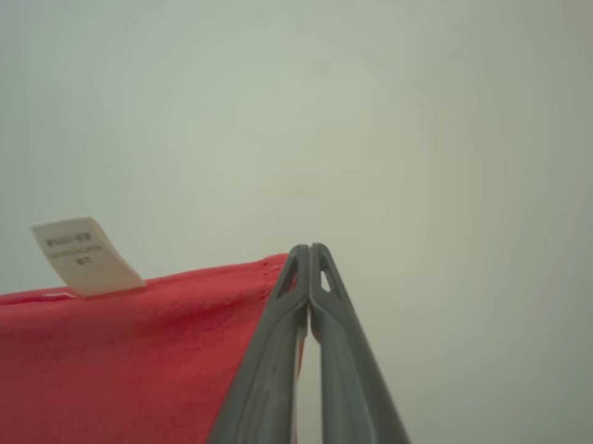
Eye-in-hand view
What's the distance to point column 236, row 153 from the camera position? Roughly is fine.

56 centimetres.

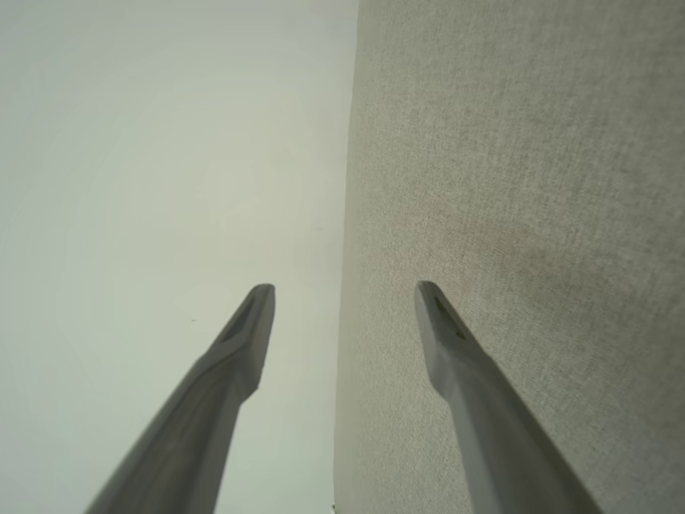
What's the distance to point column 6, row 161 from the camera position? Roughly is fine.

51 centimetres.

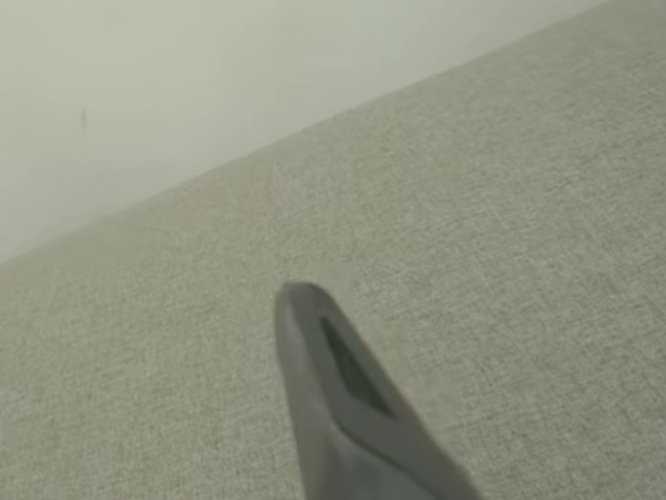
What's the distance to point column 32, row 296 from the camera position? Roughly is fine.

38 centimetres.

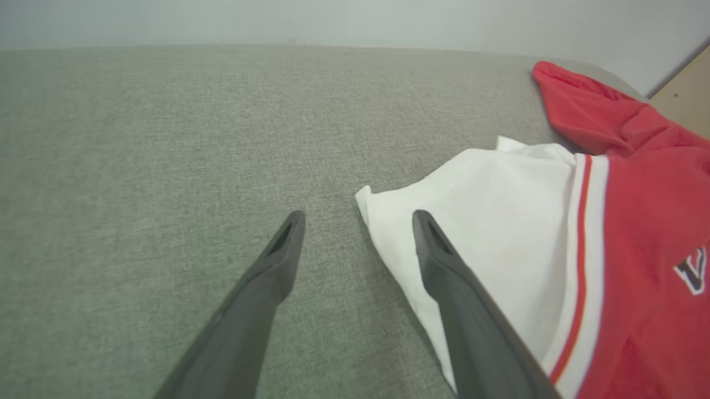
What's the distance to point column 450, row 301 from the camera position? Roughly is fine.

7 centimetres.

